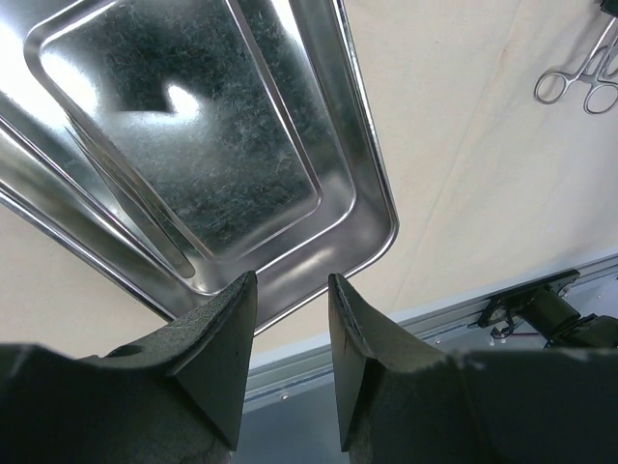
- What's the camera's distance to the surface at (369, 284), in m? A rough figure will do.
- 0.38m
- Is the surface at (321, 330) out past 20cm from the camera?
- yes
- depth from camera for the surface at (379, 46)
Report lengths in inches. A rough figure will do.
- 9in
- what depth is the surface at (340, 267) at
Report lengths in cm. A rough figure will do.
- 28cm
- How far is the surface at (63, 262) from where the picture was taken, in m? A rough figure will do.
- 0.22m
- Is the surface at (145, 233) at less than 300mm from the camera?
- yes
